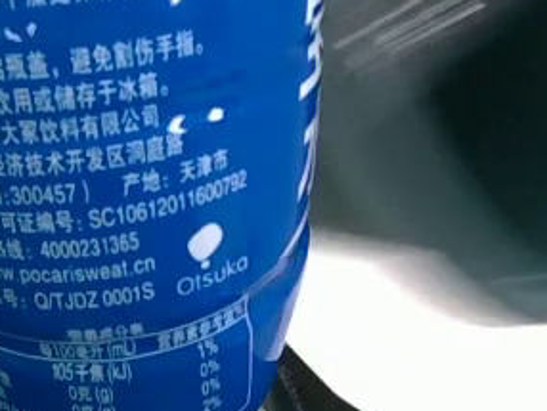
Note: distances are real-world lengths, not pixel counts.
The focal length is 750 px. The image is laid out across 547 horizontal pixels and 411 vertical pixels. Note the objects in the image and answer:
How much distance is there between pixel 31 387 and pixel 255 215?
0.033 metres

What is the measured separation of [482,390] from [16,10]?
0.608 meters

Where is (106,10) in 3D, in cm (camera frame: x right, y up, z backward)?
(-1.4, 1.7, -6.4)

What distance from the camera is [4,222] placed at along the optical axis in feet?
0.236

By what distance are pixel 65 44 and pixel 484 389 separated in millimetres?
606

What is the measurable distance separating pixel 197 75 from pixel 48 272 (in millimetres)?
25

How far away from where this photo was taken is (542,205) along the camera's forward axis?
0.300 meters

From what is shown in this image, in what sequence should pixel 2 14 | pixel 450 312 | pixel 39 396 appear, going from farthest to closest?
pixel 450 312, pixel 39 396, pixel 2 14

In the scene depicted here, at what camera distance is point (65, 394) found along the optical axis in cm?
8.4

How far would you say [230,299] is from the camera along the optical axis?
86 millimetres

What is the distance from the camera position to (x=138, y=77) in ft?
0.222

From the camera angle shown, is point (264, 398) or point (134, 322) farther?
point (264, 398)

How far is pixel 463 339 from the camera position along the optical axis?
60.2 cm

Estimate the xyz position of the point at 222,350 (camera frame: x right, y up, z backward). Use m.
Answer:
(-0.006, -0.017, -0.088)

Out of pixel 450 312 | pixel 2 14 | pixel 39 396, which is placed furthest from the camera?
pixel 450 312

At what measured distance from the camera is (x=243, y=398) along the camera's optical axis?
3.79 inches

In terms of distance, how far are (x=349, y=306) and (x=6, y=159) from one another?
0.466 metres

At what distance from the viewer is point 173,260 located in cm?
7.8

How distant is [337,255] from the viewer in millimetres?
517

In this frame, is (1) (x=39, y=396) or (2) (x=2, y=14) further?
(1) (x=39, y=396)

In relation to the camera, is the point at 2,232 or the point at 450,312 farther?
the point at 450,312

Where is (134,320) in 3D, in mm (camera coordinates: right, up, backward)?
(-15, -12, -79)
